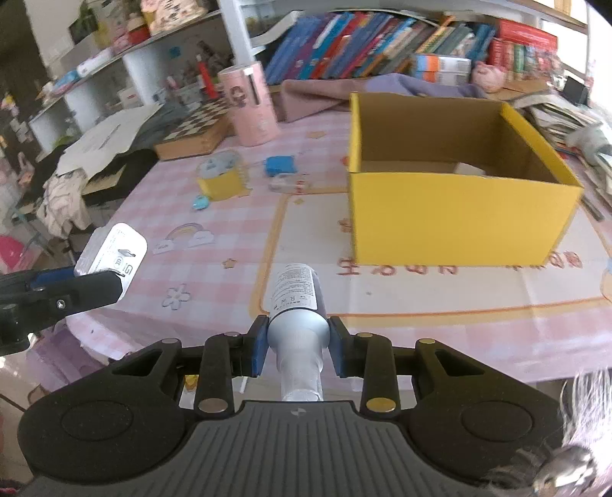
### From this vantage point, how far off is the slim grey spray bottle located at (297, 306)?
126 mm.

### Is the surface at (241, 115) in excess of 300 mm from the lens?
Yes.

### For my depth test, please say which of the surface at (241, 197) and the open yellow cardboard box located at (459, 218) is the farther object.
The surface at (241, 197).

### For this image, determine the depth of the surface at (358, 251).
287 mm.

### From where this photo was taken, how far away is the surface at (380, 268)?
294 mm.

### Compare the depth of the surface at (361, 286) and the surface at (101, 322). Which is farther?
The surface at (101, 322).

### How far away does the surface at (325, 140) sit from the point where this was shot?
499 mm.

